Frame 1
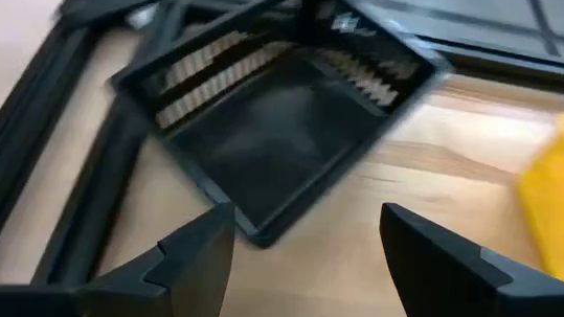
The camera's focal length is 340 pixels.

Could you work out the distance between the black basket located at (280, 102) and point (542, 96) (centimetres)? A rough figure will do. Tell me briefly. Straight line: 23 cm.
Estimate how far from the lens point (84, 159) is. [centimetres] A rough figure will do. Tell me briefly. Depth: 20 cm.
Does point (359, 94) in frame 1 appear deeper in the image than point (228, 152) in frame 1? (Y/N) Y
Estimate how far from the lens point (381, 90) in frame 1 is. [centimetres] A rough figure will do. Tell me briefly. Roughly 24 cm.
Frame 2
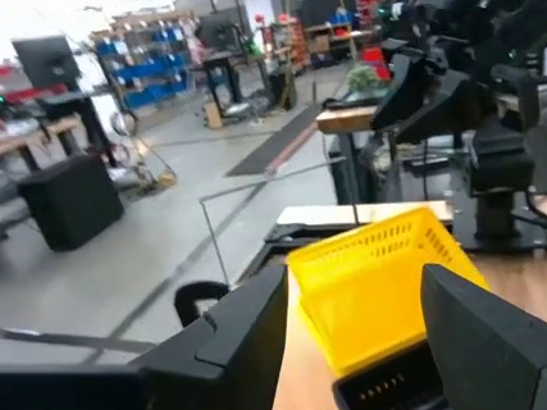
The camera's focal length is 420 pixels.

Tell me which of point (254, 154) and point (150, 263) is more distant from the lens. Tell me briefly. Point (254, 154), I'd say.
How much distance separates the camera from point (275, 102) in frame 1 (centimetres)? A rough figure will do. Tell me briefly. About 24 cm from the camera.
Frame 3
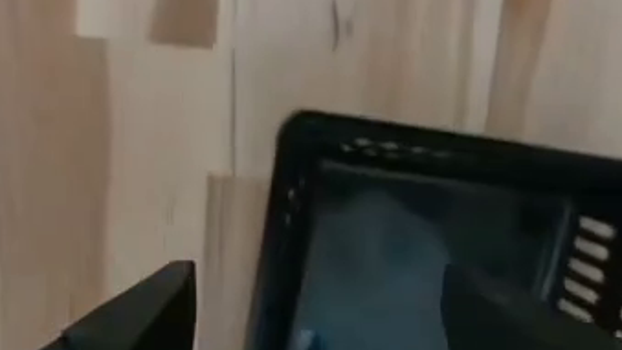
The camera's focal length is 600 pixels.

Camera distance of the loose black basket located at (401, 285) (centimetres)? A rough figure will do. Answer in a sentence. It's 21 cm away.
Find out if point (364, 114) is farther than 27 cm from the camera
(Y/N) N
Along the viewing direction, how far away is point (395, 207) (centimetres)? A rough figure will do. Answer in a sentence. The camera is 20 cm from point (395, 207).
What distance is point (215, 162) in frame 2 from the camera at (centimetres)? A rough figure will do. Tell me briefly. Approximately 436 cm.
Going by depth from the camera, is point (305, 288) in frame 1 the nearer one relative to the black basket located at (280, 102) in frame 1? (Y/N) Y
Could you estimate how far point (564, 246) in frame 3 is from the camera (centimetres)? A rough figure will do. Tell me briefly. 21 cm or so.
